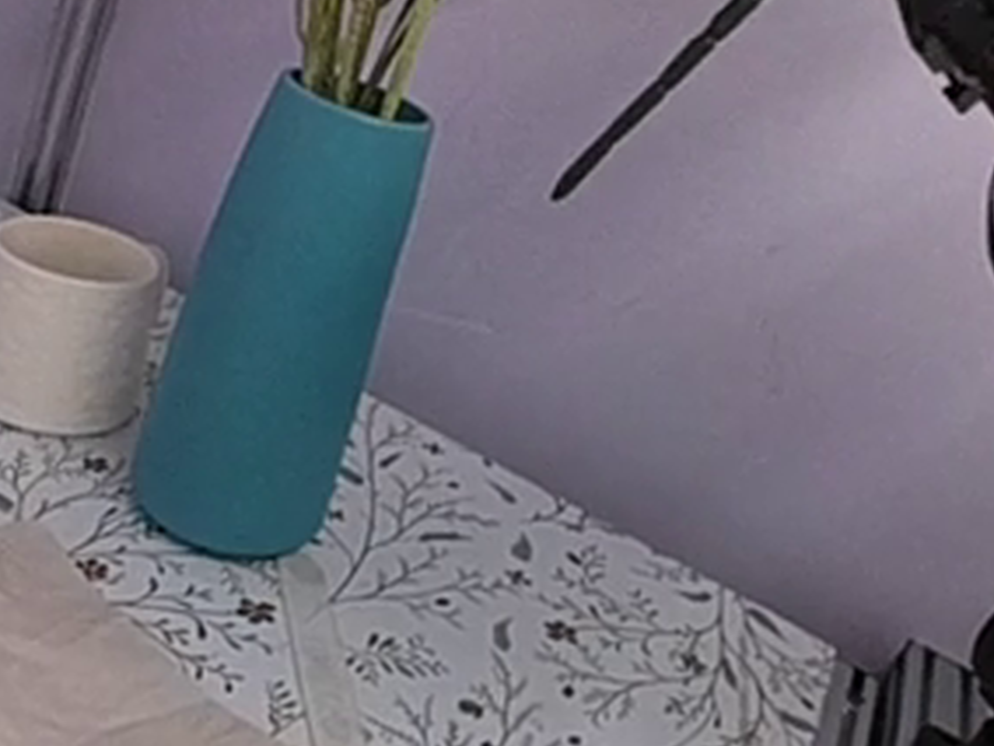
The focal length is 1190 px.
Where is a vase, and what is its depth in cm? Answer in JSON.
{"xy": [267, 369], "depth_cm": 48.7}
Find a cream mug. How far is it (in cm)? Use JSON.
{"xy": [64, 309], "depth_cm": 52.3}
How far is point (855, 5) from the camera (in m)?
0.646
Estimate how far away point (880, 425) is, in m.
0.729
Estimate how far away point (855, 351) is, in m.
0.718
